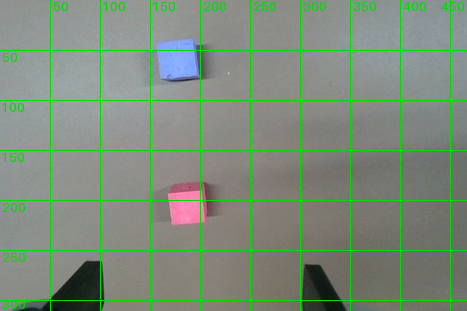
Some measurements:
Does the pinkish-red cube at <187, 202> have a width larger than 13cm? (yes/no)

no

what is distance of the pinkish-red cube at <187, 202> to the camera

~59.2cm

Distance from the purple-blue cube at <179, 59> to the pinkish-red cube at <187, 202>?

~24.3cm

